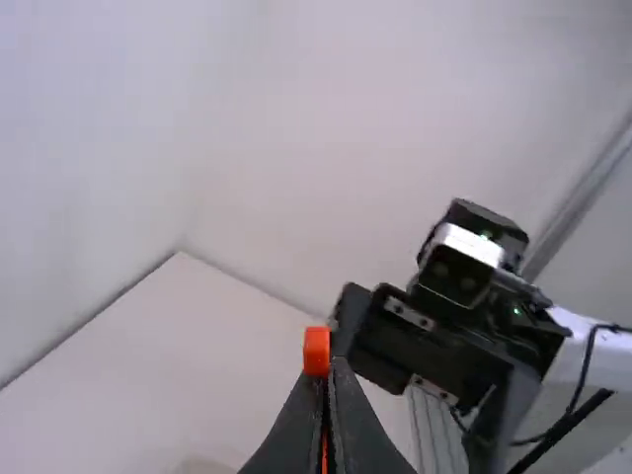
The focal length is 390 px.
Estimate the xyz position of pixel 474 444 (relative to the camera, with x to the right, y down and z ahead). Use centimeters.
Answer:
(8.9, 12.2, 22.8)

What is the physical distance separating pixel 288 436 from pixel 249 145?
2.982 feet

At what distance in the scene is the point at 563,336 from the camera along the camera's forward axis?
0.335m

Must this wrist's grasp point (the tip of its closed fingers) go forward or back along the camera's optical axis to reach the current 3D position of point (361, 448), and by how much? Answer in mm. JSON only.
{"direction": "back", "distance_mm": 38}

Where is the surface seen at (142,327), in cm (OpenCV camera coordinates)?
(-34.7, 16.5, 73.1)

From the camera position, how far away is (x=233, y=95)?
881mm

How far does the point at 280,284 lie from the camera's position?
1.031 meters

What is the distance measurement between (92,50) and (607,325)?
0.623 metres

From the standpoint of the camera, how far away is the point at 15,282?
1.569 ft

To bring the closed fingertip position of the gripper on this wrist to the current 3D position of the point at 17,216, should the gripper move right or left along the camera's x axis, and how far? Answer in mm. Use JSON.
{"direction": "left", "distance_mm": 354}

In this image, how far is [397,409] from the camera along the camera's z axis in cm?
86.4

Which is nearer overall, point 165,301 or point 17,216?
point 17,216

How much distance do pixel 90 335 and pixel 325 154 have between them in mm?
595

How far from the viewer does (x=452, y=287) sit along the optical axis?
0.800 ft

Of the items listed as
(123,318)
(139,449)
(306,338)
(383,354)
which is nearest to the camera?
(306,338)

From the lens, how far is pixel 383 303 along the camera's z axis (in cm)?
27.9

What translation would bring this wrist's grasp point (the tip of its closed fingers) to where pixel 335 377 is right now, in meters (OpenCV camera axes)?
(0.002, -0.006, -0.014)

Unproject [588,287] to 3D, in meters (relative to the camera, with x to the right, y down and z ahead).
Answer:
(0.616, 0.110, 0.893)

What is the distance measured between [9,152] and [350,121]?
0.632 metres

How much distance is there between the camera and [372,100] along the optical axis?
842 millimetres

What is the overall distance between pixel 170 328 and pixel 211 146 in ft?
1.426

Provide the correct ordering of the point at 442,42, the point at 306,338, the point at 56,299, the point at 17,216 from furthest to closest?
the point at 442,42, the point at 56,299, the point at 17,216, the point at 306,338

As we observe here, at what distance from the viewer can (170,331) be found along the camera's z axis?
2.479 ft

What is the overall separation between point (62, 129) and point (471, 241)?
1.547ft

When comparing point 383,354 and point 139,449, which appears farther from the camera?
point 139,449

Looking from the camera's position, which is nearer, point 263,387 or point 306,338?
point 306,338

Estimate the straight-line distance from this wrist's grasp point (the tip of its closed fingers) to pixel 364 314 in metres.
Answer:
0.157
